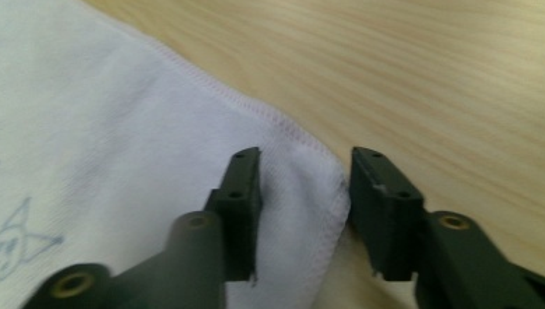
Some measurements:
[request] What's the camera's distance to point (125, 225)?
[reply] 10.0 cm
[request] what is distance of point (362, 210) to the camera
[reply] 8.5 cm
[request] Tell me the distance from the camera to point (294, 197).
[reply] 9.6 cm
[request] Depth of point (500, 238) from the viewer?
[reply] 10.2 cm
[request] Report the depth value at point (35, 214).
[reply] 10.6 cm
[request] how far away is point (523, 234) from the camera in this shot
[reply] 10.1 cm
[request] Are the camera and point (267, 181) separated by more than 4 cm? (yes/no)
[reply] yes
[request] What's the 3D distance point (35, 214) to point (125, 225)?
[reply] 3.4 cm
